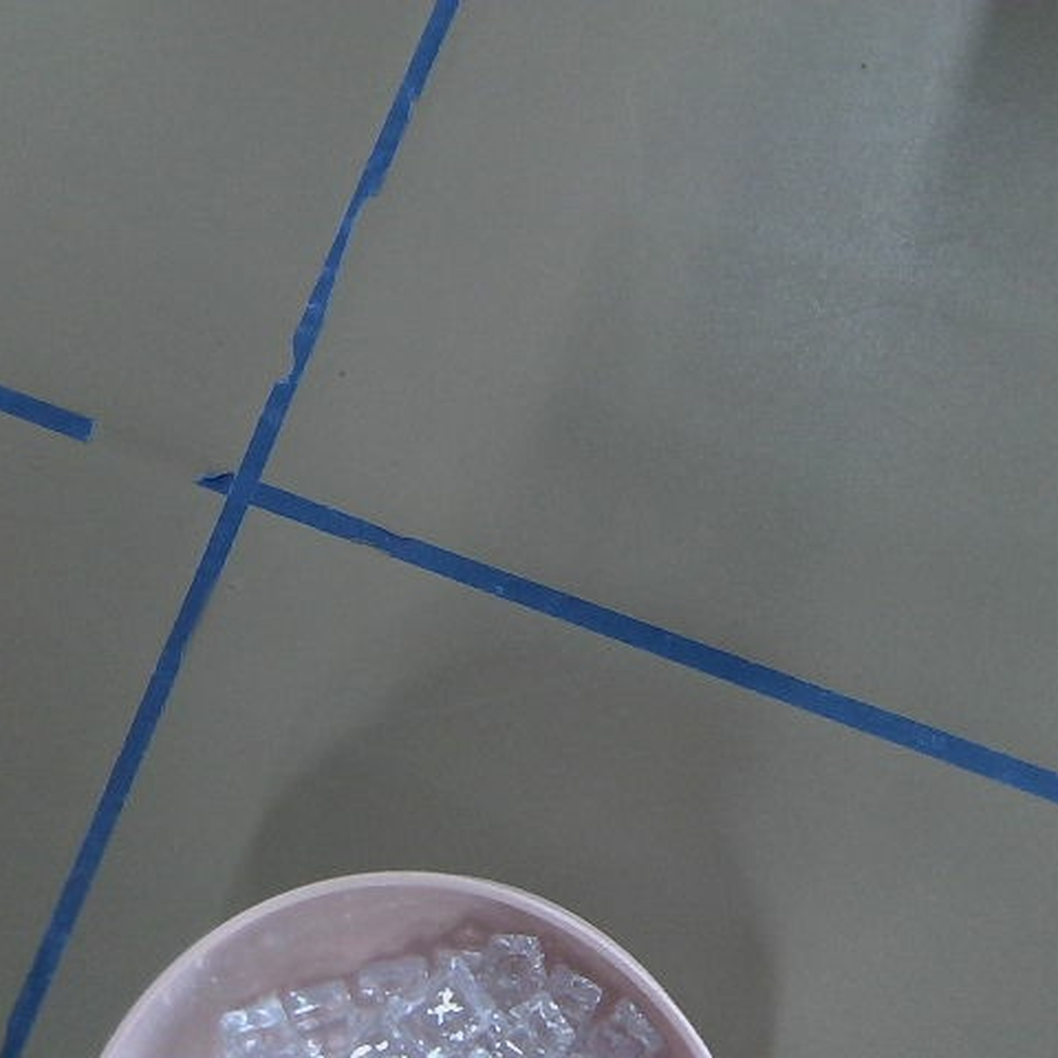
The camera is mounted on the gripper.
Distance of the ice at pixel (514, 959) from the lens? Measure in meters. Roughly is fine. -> 0.34
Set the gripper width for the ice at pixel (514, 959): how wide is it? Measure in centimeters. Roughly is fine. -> 2
